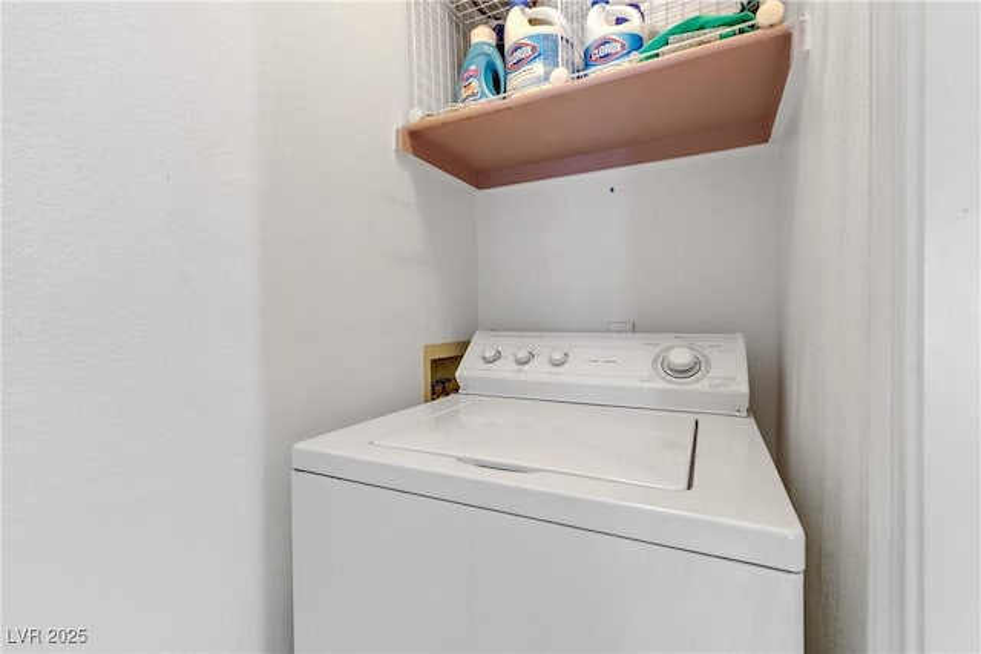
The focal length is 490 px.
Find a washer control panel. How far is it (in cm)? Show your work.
Location: (613, 368)
Opposite edges: (460, 365), (745, 374)
Span in the image = √((745 - 460)² + (374 - 365)²) = 285 px
True span ≈ 60.8 cm
Depth = focal length × true span / span in the image = 490 × 60.8 / 285 = 104.5 cm
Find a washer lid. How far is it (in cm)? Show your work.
Location: (560, 441)
Opposite edges: (373, 441), (692, 451)
Span in the image = √((692 - 373)² + (451 - 441)²) = 319 px
True span ≈ 50.6 cm
Depth = focal length × true span / span in the image = 490 × 50.6 / 319 = 77.7 cm
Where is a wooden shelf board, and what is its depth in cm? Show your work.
Location: (613, 115)
Opposite edges: (402, 149), (785, 78)
Span in the image = √((785 - 402)² + (149 - 78)²) = 390 px
True span ≈ 83.9 cm
Depth = focal length × true span / span in the image = 490 × 83.9 / 390 = 105.4 cm
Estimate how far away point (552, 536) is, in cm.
58.8
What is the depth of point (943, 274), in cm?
44.1
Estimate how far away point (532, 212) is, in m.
1.327
